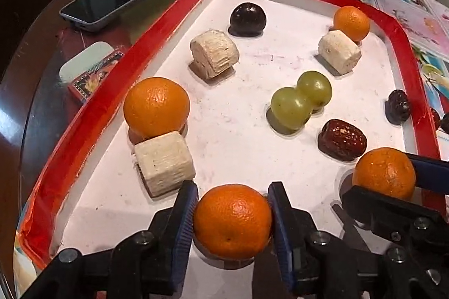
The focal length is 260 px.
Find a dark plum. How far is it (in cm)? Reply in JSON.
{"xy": [246, 18], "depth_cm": 19.8}
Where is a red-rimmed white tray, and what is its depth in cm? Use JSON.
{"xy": [151, 54], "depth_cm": 17.1}
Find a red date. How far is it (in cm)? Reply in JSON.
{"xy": [342, 139], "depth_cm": 14.1}
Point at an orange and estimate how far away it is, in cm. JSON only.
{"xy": [232, 222], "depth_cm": 9.4}
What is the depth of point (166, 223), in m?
0.087
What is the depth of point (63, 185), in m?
0.110
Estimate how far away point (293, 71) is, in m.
0.191
